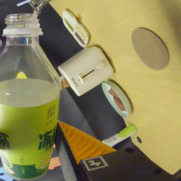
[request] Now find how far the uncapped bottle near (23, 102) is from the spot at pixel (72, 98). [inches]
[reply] 28.8 inches
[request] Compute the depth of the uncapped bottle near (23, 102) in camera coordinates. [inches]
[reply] 3.5 inches
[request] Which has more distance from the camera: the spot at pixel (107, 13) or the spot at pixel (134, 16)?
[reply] the spot at pixel (107, 13)
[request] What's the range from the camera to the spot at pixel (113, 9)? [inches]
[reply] 12.5 inches
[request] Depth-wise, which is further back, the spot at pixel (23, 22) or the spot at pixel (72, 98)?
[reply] the spot at pixel (72, 98)
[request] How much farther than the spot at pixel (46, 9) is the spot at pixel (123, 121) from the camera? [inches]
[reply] 8.9 inches
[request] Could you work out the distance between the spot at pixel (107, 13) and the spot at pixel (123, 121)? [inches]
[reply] 28.3 inches
